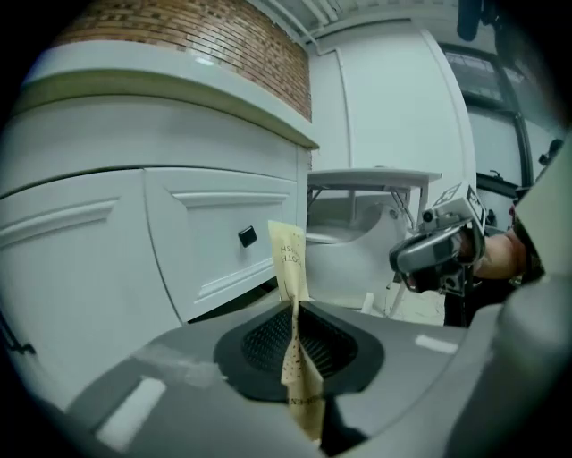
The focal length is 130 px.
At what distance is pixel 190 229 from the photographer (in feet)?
0.527

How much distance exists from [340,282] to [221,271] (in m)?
0.590

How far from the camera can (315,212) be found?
118.9 cm

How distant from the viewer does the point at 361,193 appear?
0.967 metres

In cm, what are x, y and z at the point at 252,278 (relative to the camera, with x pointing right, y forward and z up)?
(-7.2, 25.6, -9.4)

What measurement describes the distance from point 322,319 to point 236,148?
0.246 metres

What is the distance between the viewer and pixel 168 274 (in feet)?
0.465

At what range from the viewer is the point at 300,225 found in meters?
0.365

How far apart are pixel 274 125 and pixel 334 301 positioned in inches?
31.04

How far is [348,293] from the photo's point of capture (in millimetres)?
631

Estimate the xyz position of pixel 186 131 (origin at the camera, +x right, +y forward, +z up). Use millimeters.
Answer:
(-134, 127, 130)

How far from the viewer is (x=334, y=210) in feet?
3.628

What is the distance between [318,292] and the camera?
0.699m

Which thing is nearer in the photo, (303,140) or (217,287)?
(217,287)

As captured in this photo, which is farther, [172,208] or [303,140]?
[303,140]

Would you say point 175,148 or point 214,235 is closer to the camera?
point 175,148

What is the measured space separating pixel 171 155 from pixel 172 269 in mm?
149
